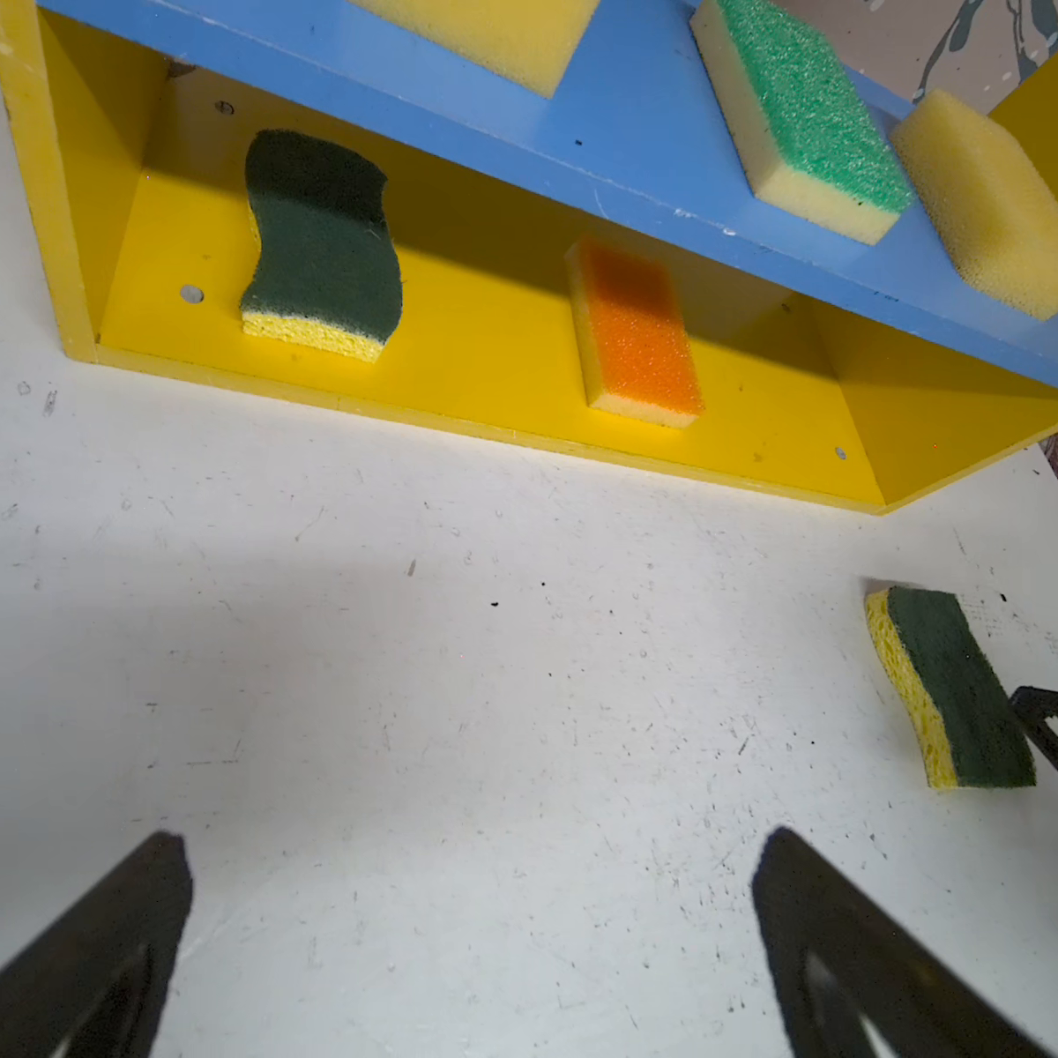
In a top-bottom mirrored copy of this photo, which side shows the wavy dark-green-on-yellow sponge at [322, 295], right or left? left
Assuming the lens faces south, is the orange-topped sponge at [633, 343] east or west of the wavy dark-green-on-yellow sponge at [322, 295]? west
